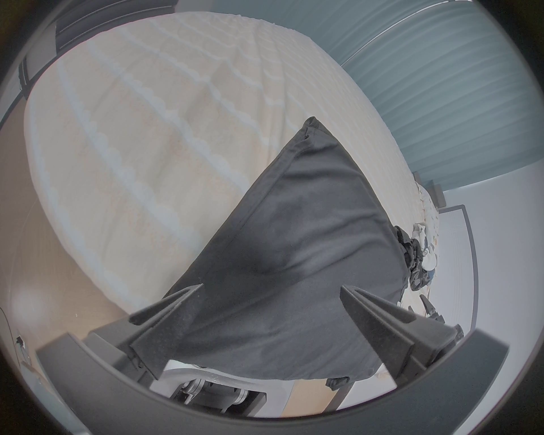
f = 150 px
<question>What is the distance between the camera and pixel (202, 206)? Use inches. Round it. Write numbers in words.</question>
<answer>Five inches</answer>
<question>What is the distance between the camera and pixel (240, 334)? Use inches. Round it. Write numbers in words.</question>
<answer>Five inches</answer>
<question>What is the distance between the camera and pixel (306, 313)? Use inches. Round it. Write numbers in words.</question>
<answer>Six inches</answer>
